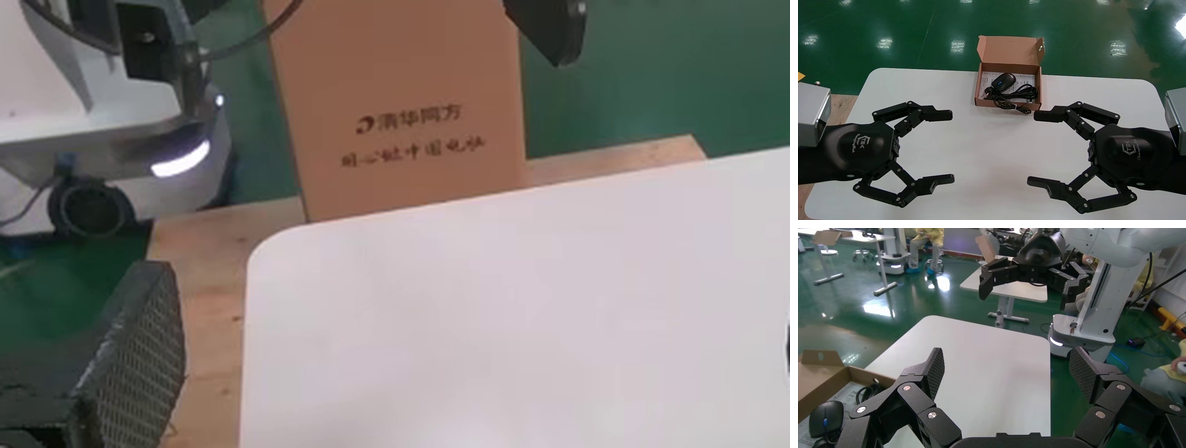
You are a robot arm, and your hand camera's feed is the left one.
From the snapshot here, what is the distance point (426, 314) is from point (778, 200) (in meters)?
0.35

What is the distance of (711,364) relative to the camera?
0.68 metres

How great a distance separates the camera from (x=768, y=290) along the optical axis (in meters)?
0.74

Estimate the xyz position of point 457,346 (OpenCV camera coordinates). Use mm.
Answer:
(46, 89, 707)

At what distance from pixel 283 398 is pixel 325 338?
0.07m

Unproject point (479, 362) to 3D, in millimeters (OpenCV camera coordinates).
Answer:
(61, 99, 691)

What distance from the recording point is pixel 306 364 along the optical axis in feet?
2.29

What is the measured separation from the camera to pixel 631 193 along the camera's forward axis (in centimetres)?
86.5

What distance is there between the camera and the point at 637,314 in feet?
2.38

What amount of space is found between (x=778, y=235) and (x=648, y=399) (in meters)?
0.24

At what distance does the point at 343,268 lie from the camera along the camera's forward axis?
794mm

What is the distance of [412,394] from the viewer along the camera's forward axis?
26.35 inches

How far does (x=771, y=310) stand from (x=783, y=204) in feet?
0.53

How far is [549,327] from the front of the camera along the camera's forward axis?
716 millimetres

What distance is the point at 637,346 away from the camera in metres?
0.69

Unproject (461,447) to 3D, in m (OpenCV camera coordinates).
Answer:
(0.044, 0.144, 0.625)
